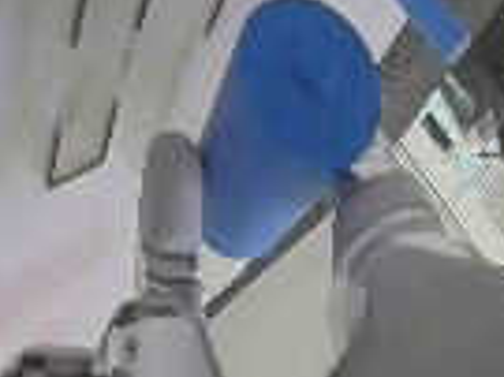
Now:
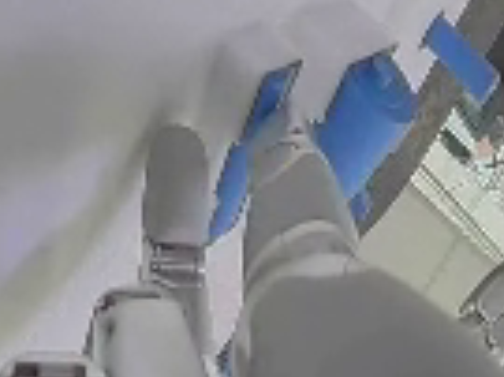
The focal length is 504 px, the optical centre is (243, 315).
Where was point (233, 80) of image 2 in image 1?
out of view
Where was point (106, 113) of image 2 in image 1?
out of view
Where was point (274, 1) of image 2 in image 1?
out of view
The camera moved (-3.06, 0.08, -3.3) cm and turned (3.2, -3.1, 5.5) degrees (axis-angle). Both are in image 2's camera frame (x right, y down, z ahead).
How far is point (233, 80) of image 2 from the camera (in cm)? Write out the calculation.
Match in image 1: out of view, so can't triangulate
Depth ≈ 11.7 cm
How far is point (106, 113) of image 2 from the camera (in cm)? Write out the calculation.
Match in image 1: out of view, so can't triangulate
Depth ≈ 9.8 cm
